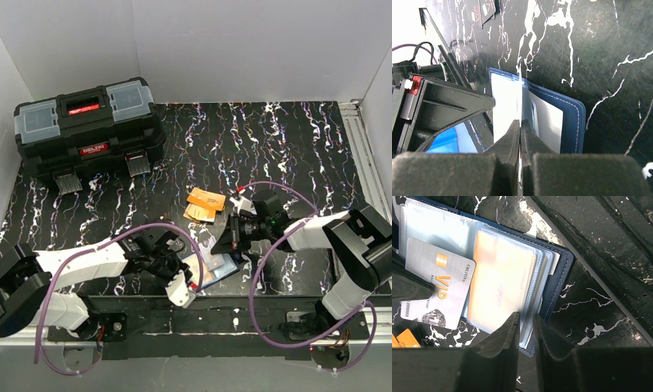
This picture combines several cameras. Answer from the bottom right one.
Hey, is the navy blue folding card holder at (559, 273) within 100 mm of your fingertips right now?
a: Yes b: No
a
How far ahead of the fingertips, along the approach axis, is the whitish-grey plastic card at (447, 281)?
a: 28 mm b: 17 mm c: 6 mm d: 10 mm
a
Which direction, left or right, aligns the end effector with the whitish-grey plastic card at (447, 281)?
a: left b: right
a
